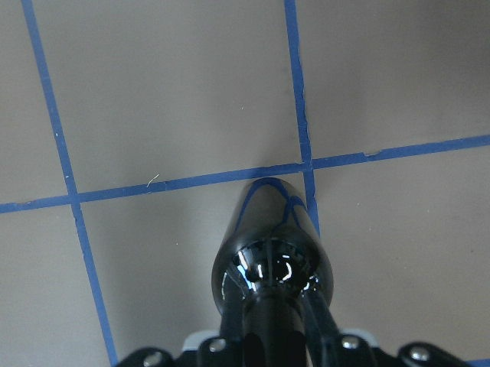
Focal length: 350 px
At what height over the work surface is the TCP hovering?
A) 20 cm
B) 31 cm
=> A
